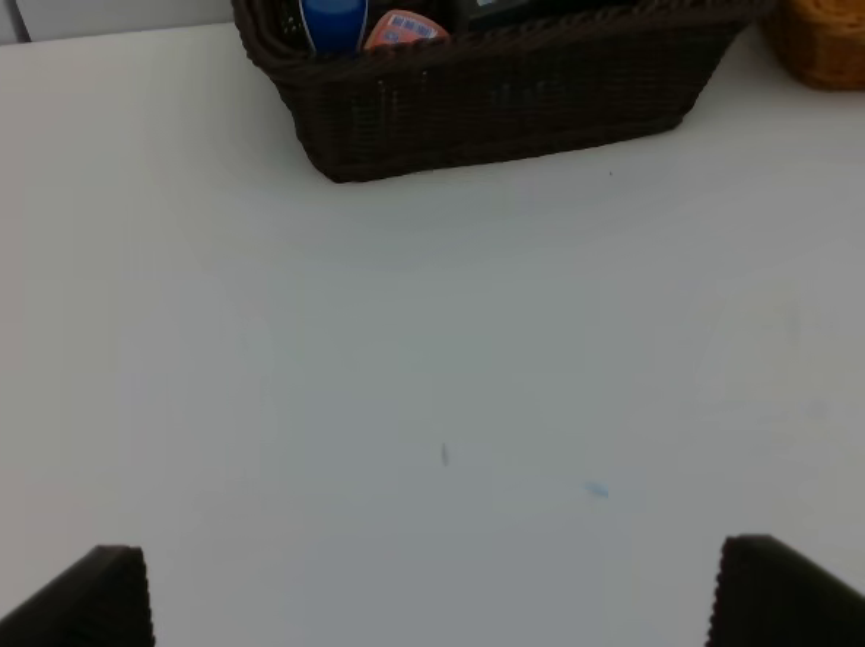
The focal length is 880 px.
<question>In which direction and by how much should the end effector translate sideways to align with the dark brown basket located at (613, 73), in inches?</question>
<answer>4.2in right.</answer>
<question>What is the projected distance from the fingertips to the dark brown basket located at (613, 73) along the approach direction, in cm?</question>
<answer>38.0cm.</answer>
